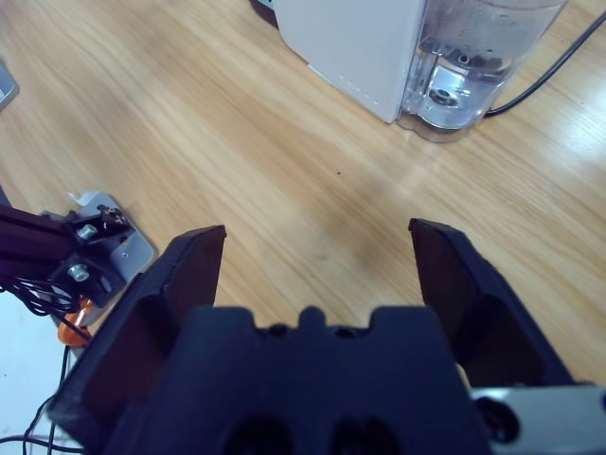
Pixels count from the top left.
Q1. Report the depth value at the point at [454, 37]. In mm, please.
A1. Roughly 185mm.

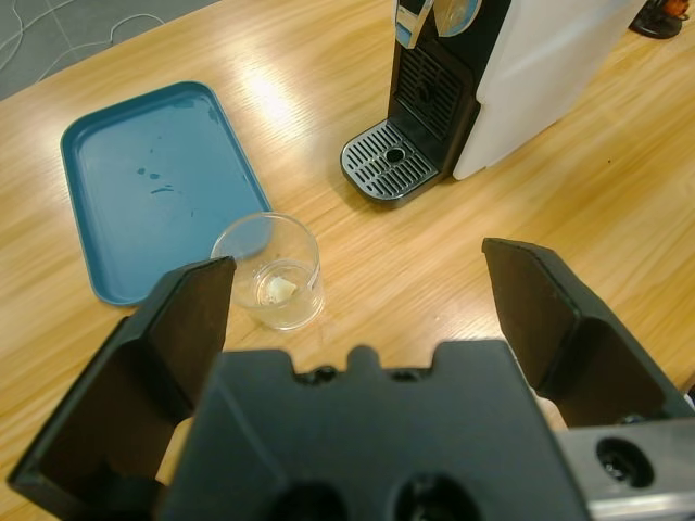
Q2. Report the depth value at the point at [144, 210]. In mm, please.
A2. Roughly 321mm.

